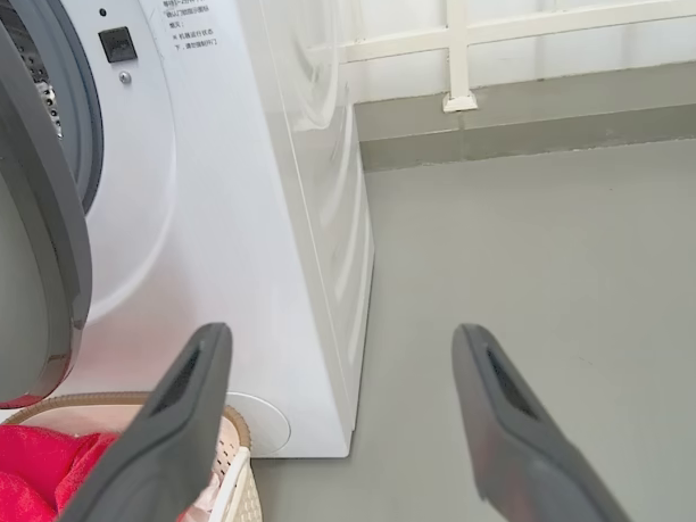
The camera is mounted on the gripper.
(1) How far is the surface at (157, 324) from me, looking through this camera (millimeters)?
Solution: 508 mm
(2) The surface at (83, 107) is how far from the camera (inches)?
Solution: 16.3 in
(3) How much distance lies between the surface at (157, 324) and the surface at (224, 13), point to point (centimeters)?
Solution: 28.0 cm
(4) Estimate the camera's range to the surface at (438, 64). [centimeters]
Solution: 132.6 cm
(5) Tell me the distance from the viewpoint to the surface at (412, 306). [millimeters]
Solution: 836 mm
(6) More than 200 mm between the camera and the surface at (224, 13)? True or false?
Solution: True
